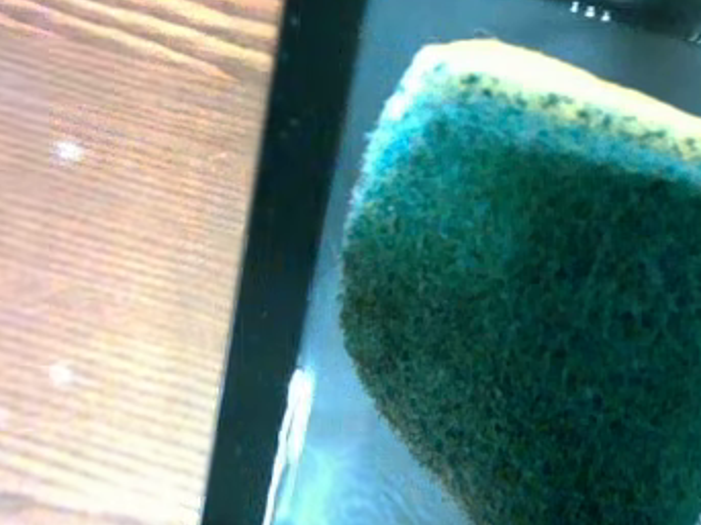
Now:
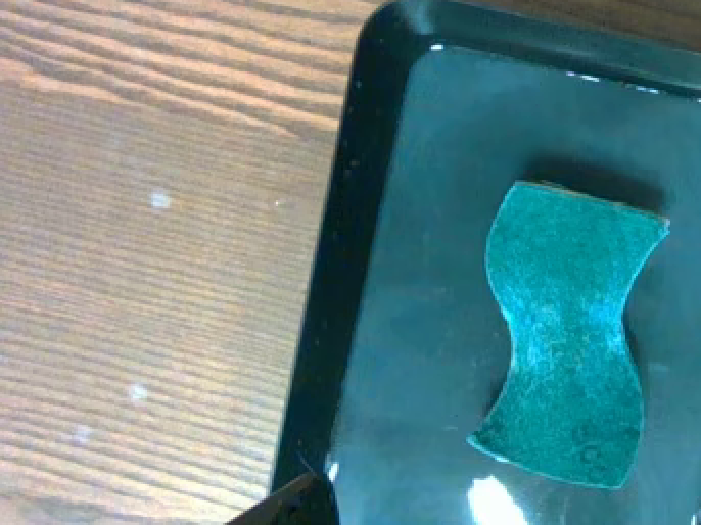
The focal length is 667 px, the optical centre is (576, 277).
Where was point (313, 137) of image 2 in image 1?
[251, 80]
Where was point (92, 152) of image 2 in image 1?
out of view
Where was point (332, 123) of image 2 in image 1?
[270, 64]
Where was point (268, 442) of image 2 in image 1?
[209, 437]
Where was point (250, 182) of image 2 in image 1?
[177, 133]
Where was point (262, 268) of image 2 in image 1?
[196, 238]
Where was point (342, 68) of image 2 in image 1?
out of view
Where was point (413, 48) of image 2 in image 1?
out of view
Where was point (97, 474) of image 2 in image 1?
[20, 462]
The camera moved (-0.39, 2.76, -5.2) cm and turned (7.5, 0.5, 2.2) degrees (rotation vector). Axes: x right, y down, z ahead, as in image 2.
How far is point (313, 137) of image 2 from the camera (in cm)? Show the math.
Same point in image 1: (251, 80)
Lens distortion: small
Without the rotation = (251, 80) rotated by (-7.5, -0.5, -2.2) degrees = (247, 184)
Parallax in x = 247 - 313 = -66 px
Pixels from centre = 247 - 576 = -329 px
Depth = (focal length × move right - pixels from centre × move ahead) / parallax = (667 × (-0.39) - (-329) × (-5.2)) / (-66) = (-260.13 - 1710.8) / (-66) = -1970.93 / (-66) = 29.9 cm
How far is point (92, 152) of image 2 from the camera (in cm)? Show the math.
Same point in image 1: out of view, so can't triangulate
Estimated depth ≈ 30.3 cm
